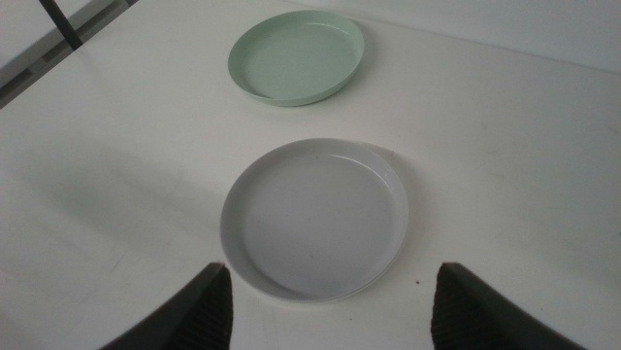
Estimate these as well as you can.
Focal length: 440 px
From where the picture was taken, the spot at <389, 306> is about three hundred ninety-one millimetres away.
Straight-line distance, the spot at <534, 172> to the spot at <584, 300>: one hundred thirty-seven millimetres.
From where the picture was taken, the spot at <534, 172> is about four hundred fifty-four millimetres away.
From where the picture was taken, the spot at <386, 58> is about five hundred ninety-nine millimetres away.
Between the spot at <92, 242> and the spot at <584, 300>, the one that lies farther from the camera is the spot at <92, 242>.
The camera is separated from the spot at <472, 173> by four hundred sixty-four millimetres.
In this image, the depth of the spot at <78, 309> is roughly four hundred thirty-seven millimetres.
